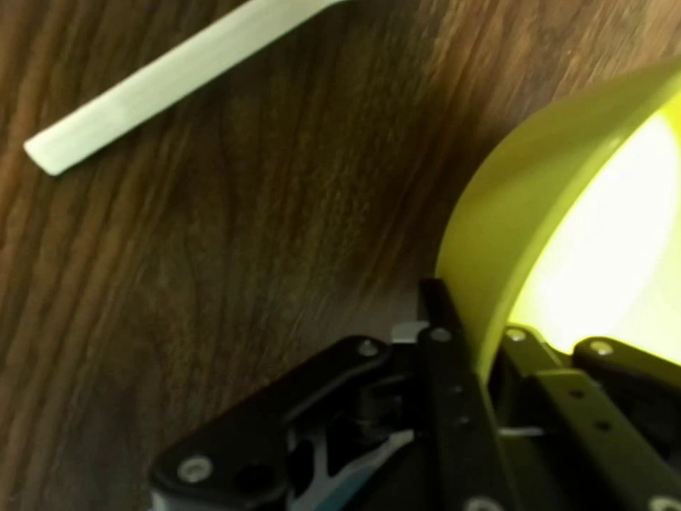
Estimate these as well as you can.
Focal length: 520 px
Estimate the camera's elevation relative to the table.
6.1 in

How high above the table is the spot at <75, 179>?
0.0 in

